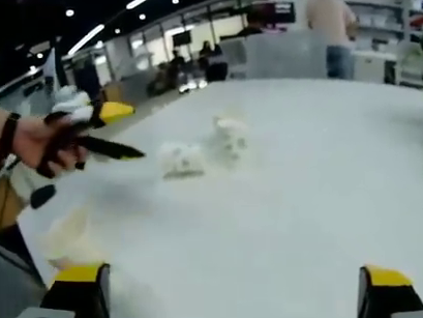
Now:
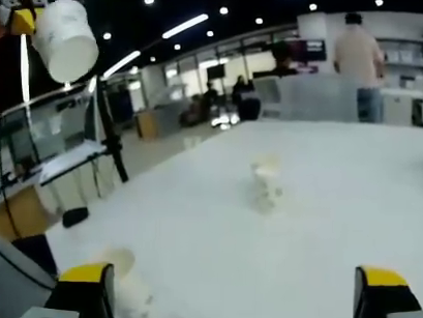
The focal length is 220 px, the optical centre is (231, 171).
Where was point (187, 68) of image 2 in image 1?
[153, 38]
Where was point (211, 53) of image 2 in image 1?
[177, 20]
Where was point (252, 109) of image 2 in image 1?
[220, 72]
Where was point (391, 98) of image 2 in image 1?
[362, 60]
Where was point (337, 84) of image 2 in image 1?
[305, 41]
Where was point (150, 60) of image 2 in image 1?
[115, 32]
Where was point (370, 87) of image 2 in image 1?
[341, 45]
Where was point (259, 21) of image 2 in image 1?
out of view
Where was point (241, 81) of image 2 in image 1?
[207, 46]
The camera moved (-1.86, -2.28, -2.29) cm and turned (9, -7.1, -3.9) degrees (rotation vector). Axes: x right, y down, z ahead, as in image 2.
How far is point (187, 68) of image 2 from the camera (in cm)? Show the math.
Match in image 1: (153, 38)
Lens distortion: too large to triangulate
Estimated depth ≈ 559.6 cm
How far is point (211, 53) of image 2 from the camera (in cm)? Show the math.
Match in image 1: (177, 20)
Lens distortion: too large to triangulate
Estimated depth ≈ 545.8 cm
